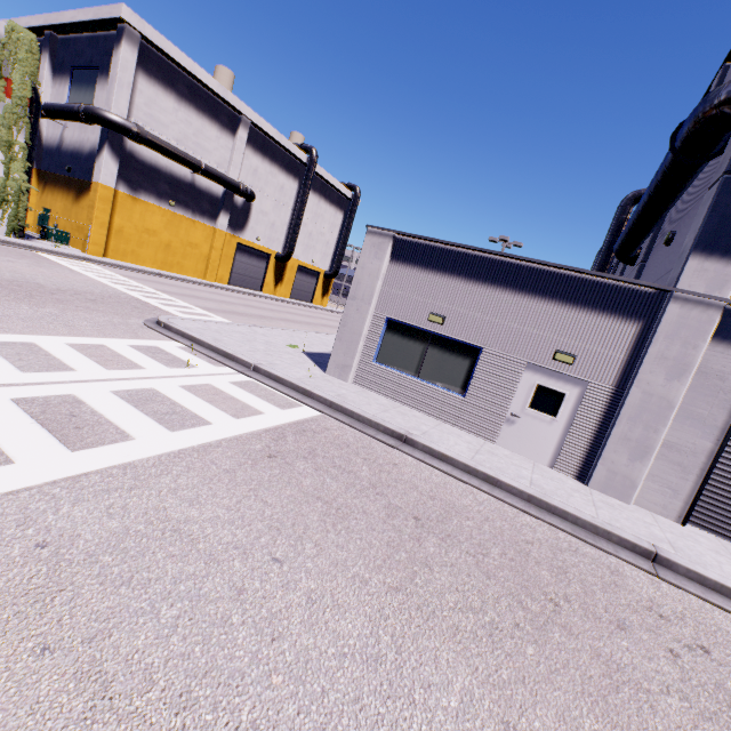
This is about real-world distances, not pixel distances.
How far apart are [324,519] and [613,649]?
12.2 feet

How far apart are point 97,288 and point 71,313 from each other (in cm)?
623

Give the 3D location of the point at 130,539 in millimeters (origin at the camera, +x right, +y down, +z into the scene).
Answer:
(-2384, 1769, 3713)

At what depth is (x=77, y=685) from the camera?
244 cm

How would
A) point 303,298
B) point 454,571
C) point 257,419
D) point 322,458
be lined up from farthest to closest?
1. point 303,298
2. point 257,419
3. point 322,458
4. point 454,571

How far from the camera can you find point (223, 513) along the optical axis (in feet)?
14.8

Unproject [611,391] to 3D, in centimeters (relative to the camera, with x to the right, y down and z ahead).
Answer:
(595, 62, 884)

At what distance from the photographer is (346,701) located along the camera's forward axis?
284 cm

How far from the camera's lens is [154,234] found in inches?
1179

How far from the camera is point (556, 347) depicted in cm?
934

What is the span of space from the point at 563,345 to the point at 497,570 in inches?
247

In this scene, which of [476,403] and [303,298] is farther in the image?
[303,298]

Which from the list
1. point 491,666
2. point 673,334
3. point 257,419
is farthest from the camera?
point 673,334

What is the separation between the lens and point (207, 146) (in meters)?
31.2

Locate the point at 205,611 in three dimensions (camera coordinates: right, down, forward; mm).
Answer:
(-1409, 2161, 3209)

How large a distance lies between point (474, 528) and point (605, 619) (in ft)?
6.30

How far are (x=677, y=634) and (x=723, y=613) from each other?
1.67 meters

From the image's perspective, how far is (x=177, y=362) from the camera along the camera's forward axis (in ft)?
31.5

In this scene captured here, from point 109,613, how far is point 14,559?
3.41ft

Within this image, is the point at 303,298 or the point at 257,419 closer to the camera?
the point at 257,419

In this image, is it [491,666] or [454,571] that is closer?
[491,666]

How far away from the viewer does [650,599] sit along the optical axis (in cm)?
550

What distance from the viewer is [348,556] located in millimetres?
4426
